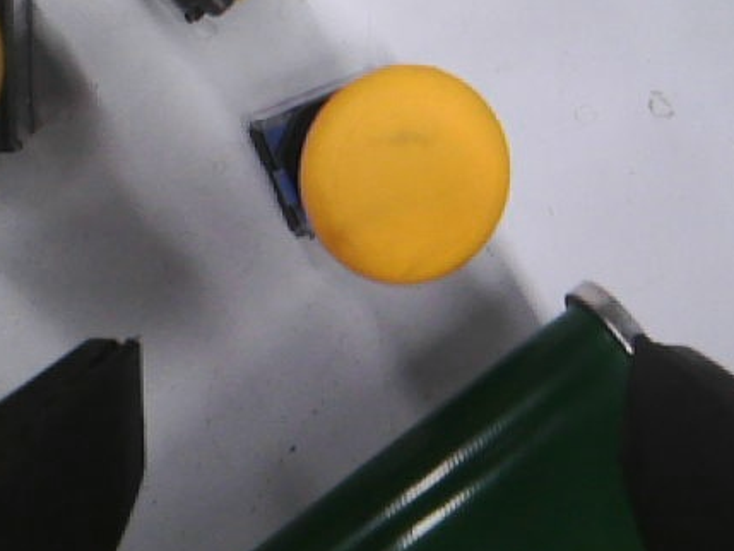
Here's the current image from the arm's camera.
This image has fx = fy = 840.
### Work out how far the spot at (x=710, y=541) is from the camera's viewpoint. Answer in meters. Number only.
0.092

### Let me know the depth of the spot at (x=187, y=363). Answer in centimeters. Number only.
21.7

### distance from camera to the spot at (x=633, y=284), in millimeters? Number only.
245

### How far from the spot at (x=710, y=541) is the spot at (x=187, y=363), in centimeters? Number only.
14.9

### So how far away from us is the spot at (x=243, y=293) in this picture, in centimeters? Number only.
21.7

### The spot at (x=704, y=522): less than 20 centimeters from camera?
Yep

